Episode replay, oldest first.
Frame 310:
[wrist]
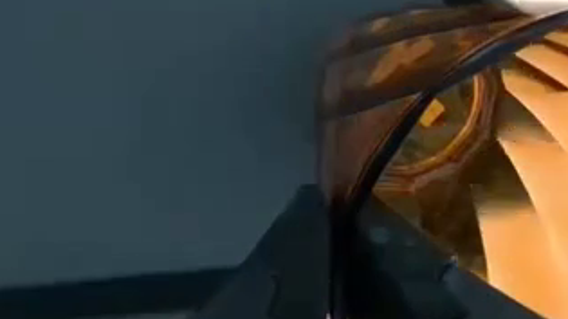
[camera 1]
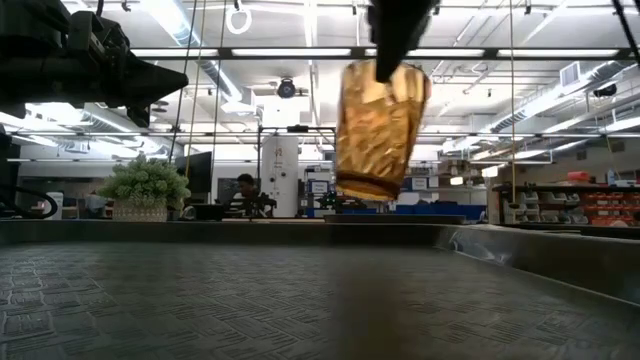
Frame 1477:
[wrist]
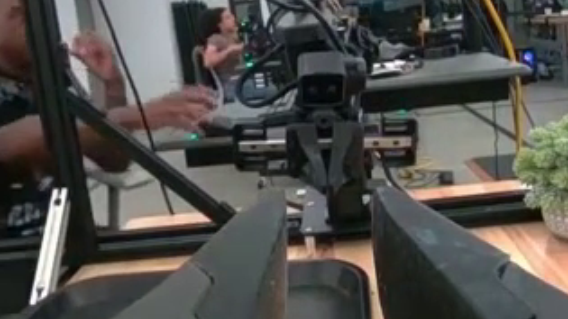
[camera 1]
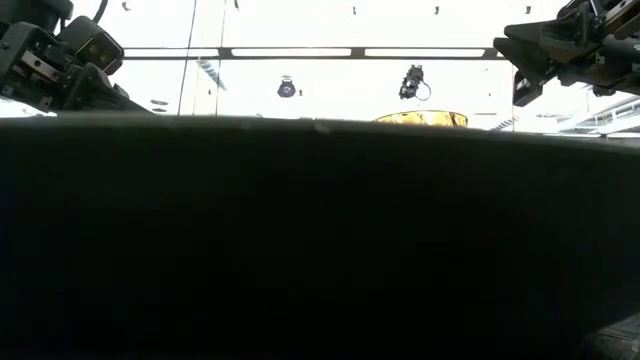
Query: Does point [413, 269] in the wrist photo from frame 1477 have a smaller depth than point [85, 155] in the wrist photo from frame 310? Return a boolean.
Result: true
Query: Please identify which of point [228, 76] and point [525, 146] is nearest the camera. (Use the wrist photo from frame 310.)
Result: point [525, 146]
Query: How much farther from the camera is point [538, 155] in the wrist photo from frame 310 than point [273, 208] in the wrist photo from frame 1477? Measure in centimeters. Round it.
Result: 4 centimeters
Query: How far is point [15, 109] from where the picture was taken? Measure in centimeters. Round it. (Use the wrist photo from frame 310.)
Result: approx. 25 centimeters
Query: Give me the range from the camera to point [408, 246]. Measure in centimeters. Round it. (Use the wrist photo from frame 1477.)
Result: approx. 8 centimeters
